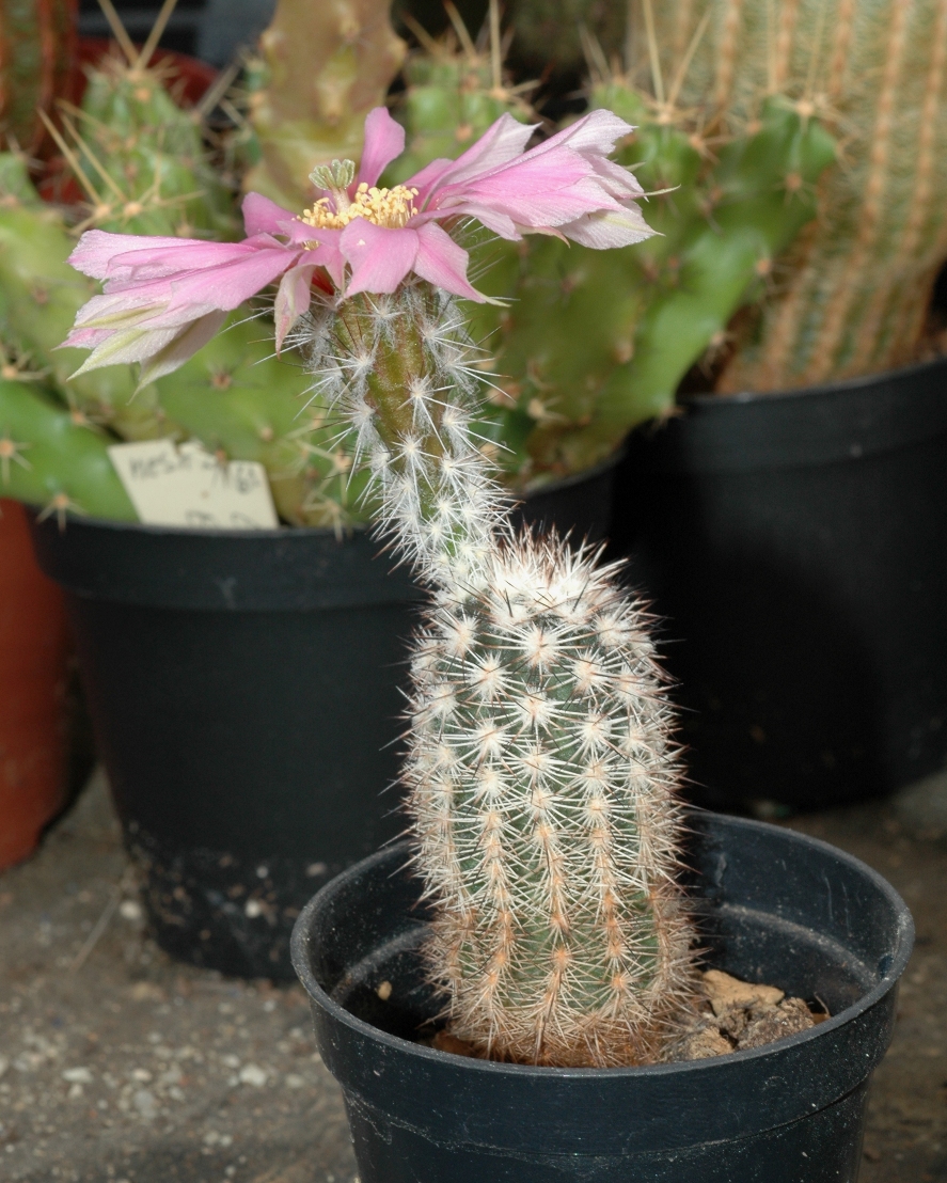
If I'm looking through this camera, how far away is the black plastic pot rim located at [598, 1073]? 10.4 in.
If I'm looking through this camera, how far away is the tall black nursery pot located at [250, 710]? 16.0 in.
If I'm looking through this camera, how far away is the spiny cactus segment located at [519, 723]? 10.8 in.
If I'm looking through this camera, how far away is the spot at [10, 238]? 15.1 in.
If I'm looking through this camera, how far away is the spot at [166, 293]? 9.9 in.
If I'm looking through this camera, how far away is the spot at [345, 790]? 16.2 in.
